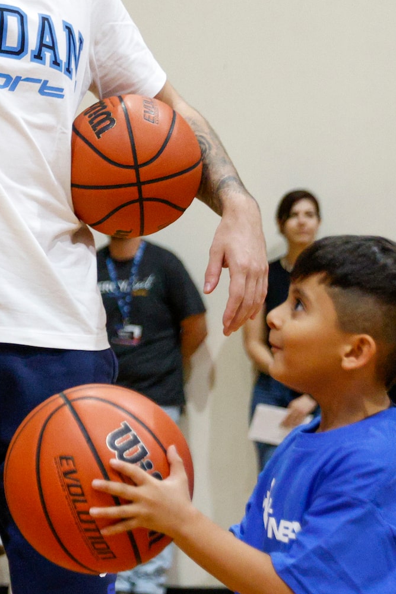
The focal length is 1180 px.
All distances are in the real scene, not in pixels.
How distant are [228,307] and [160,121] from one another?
0.45 metres

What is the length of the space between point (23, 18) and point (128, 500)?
858mm

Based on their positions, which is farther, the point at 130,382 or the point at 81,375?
the point at 130,382

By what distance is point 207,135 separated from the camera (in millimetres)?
2389

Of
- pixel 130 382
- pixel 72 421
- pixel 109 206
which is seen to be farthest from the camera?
pixel 130 382

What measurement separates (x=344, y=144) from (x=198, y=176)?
161 inches

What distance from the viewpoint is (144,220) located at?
229 cm

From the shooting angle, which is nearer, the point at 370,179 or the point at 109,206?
the point at 109,206

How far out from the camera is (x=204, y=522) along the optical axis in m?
1.84

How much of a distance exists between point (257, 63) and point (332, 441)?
459 cm

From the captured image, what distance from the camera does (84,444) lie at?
1.81 m

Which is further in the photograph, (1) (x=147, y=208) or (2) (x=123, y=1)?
(2) (x=123, y=1)

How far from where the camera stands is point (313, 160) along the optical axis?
6.32 meters

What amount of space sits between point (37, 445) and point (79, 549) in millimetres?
170

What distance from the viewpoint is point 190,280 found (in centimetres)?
628

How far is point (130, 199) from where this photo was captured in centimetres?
221

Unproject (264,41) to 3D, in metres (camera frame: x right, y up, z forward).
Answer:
(0.36, 1.38, 6.38)

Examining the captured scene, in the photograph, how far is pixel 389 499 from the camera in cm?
196

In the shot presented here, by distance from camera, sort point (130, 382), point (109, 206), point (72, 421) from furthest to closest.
point (130, 382)
point (109, 206)
point (72, 421)

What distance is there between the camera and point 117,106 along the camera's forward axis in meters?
2.26

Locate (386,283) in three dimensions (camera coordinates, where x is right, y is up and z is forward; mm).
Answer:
(329, 24, 2097)

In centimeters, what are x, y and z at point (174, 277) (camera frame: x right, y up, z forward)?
(-13, 10, 624)

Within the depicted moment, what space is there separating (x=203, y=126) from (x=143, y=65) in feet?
0.58
